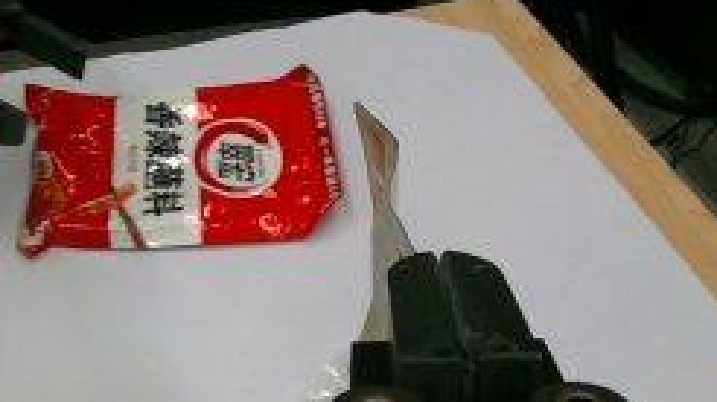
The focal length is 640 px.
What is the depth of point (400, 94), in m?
0.54
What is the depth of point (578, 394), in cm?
7.3
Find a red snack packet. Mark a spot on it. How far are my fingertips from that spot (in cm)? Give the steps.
Where the fingertips would meet: at (433, 296), depth: about 11.2 cm
Red snack packet: at (196, 164), depth: about 46.2 cm
Forward = object depth - fingertip depth = 46.2 - 11.2 = 35.0 cm
Right of the fingertips: about -14.5 cm
Down from the fingertips: about -7.6 cm
Distance = sqrt(forward^2 + right^2 + down^2) = sqrt(35.0^2 + (-14.5)^2 + (-7.6)^2) = 38.6 cm
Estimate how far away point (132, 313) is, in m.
0.39
